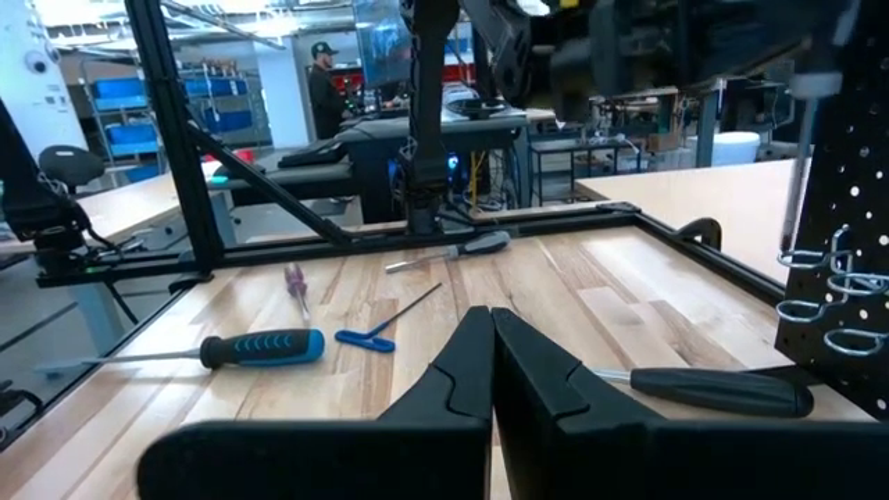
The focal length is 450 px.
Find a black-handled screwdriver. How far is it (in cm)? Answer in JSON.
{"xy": [739, 393], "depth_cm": 31.9}
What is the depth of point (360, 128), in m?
1.107
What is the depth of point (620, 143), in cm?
289.2
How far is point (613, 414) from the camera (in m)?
0.059
